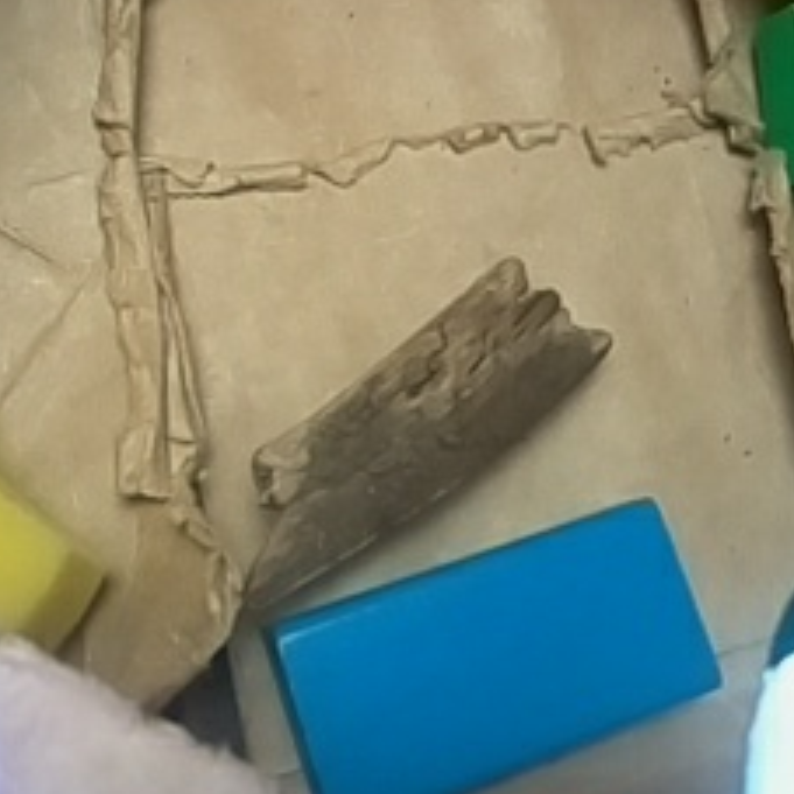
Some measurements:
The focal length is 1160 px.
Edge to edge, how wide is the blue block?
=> About 0.031 m across.
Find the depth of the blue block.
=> Roughly 0.167 m.
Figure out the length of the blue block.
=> 0.063 m or so.
